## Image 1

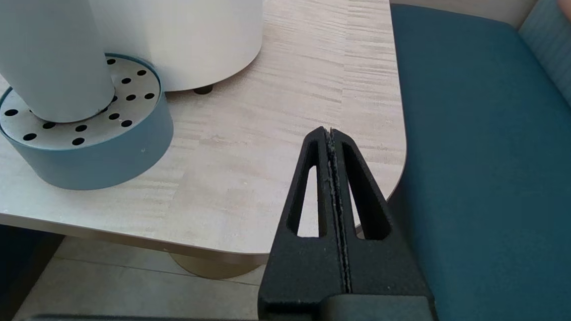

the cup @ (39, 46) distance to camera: 0.200m
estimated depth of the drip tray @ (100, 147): 0.240m
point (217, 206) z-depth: 0.266m
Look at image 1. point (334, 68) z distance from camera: 0.391m
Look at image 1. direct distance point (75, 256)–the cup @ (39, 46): 1.027m
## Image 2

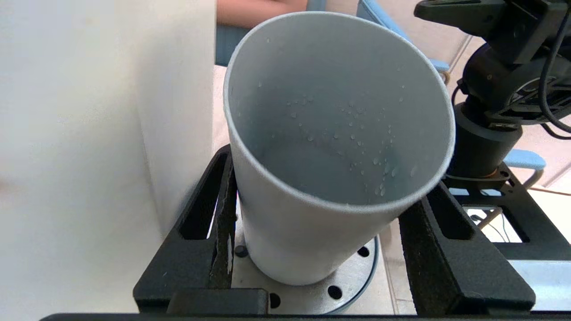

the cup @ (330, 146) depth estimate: 0.146m
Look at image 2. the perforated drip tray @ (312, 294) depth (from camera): 0.150m
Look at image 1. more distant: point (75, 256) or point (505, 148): Point (75, 256)
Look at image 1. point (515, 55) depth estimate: 0.999m
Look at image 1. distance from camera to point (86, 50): 0.224m
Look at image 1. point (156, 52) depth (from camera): 0.295m
